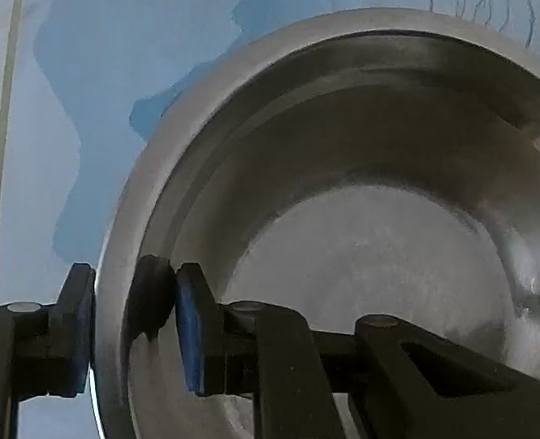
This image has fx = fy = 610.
Find the real distance, not the image one, between the spot at pixel column 365, row 60 and the spot at pixel column 383, row 254.
=> 6.1 centimetres.
Compute the depth of the steel bowl at column 386, row 206 in camera coordinates. Write 'none' for anything that's not in the picture.
=> 19.5 centimetres.
